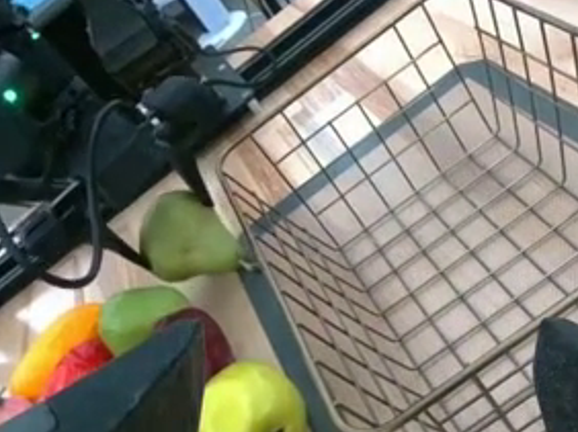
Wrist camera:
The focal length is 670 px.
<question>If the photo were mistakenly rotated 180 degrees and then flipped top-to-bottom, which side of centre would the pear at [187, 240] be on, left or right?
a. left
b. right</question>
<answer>b. right</answer>
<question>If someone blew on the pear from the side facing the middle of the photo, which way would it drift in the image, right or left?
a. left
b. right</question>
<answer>a. left</answer>
